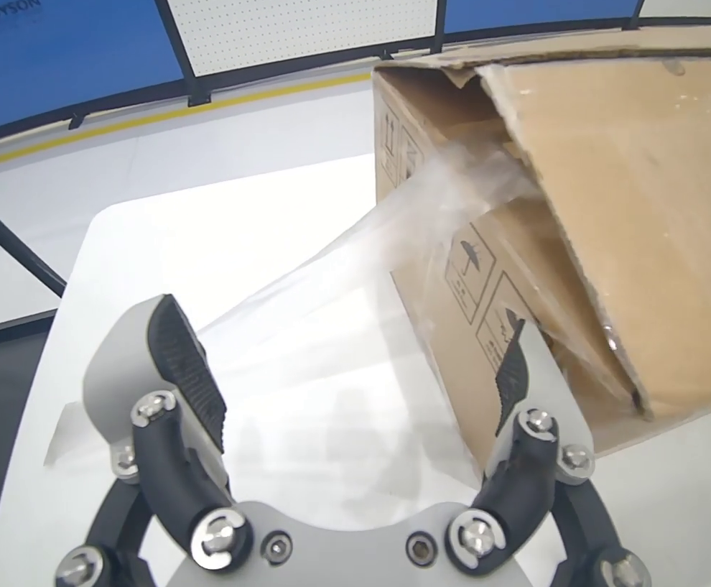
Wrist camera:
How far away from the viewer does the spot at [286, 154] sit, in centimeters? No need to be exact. 157 centimeters
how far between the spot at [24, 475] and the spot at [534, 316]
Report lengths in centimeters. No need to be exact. 35 centimeters
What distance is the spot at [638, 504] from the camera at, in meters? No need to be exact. 0.20 meters
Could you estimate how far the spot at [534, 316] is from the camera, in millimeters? 121 millimeters
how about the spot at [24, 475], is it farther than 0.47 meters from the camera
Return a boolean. false
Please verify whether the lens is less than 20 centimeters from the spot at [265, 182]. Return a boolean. false
